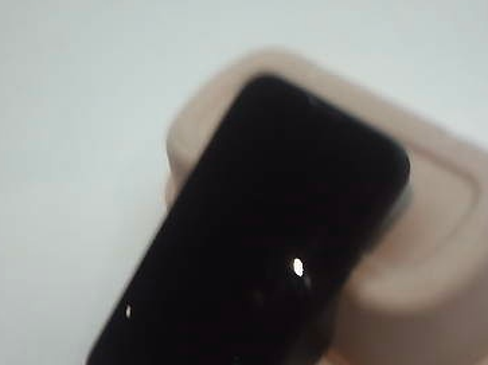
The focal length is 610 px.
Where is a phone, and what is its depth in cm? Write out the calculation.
Location: (221, 321)
Edges: (153, 239), (330, 338)
Apparent size = √((330 − 153)² + (338 − 239)²) = 203 px
Real size ≈ 8.4 cm
Distance = focal length × real size / apparent size = 610 × 8.4 / 203 = 25.2 cm
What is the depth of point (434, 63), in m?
0.325
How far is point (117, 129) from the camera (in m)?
0.371
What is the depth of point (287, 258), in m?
0.225
